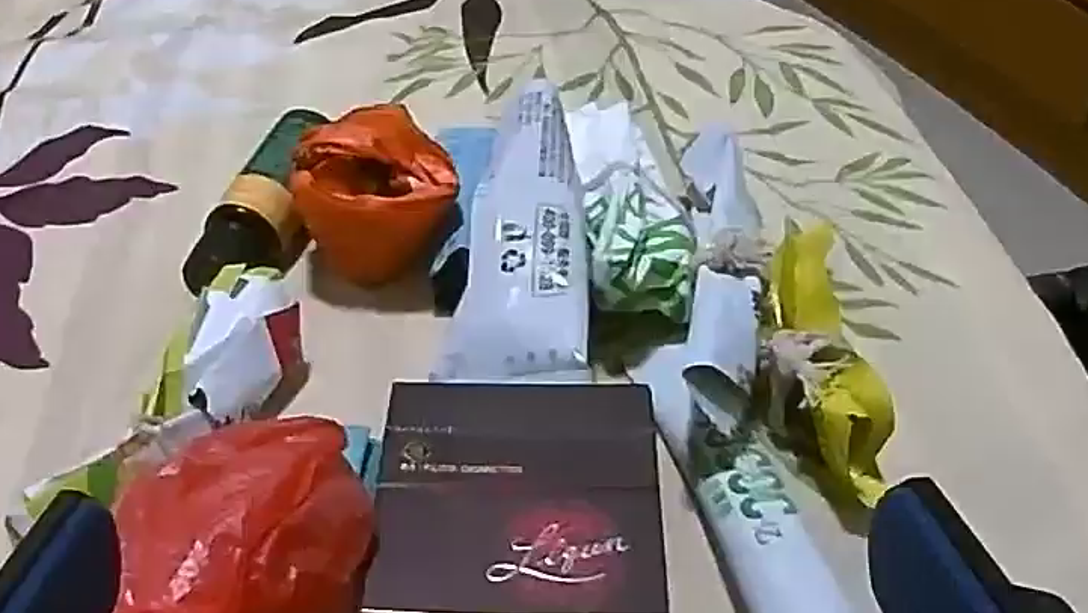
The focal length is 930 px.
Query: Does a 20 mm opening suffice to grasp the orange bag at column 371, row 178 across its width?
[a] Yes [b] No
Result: b
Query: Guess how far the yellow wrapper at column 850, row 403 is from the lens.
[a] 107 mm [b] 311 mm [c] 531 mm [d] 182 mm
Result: d
